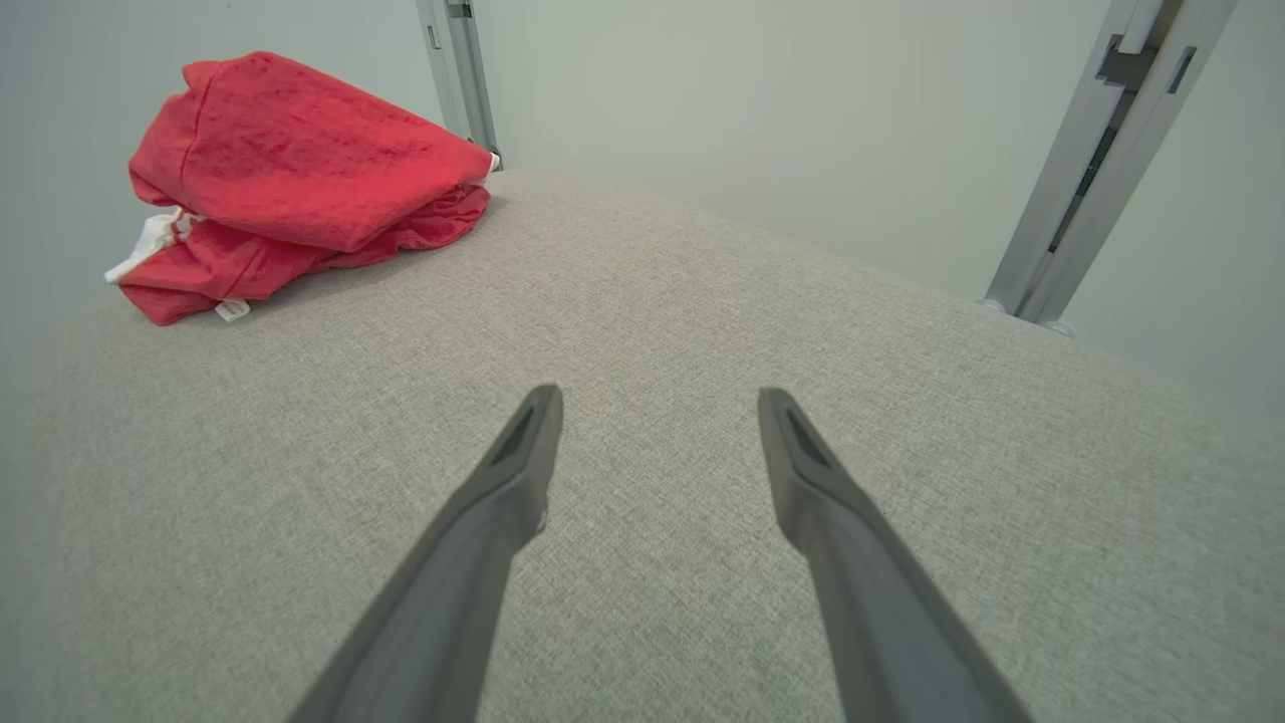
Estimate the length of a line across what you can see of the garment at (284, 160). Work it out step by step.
Real size ≈ 13.0 cm
Endpoints: (256, 53), (314, 271)
Apparent size = √((314 − 256)² + (271 − 53)²) = 226 px
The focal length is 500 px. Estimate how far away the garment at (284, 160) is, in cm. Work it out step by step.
Depth = focal length × real size / apparent size = 500 × 13.0 / 226 = 28.8 cm
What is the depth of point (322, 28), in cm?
73.5
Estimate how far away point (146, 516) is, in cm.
20.0
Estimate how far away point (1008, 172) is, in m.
0.485
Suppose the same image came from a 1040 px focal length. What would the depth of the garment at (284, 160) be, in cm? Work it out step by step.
Depth = focal length × real size / apparent size = 1040 × 13.0 / 226 = 59.8 cm
